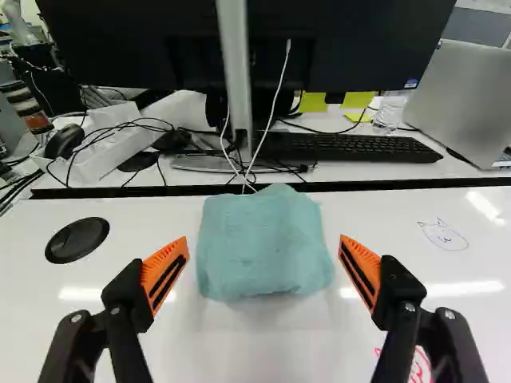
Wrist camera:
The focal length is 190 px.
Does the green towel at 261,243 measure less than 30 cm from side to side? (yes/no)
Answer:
Yes
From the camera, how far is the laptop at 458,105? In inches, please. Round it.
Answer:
18 in
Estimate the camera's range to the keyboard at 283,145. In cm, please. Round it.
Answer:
45 cm
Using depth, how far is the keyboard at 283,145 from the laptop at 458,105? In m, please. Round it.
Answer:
0.45 m
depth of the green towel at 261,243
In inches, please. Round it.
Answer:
10 in
